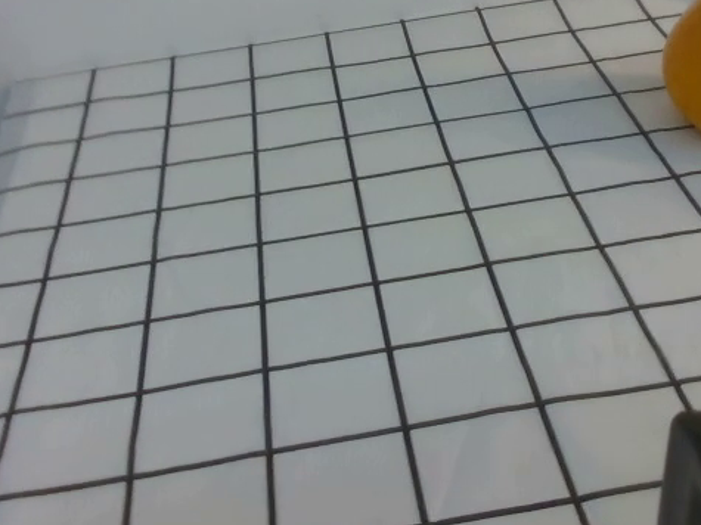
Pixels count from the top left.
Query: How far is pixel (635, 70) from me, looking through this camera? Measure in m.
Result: About 0.513 m from the camera.
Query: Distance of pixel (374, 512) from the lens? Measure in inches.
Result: It's roughly 12.3 in from the lens.
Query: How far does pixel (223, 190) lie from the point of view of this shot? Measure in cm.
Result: It's about 48.2 cm away.
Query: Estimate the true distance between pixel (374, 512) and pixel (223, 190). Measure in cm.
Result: My estimate is 22.3 cm.
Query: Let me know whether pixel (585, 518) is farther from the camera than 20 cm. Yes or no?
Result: Yes
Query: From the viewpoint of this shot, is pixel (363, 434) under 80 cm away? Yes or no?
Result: Yes
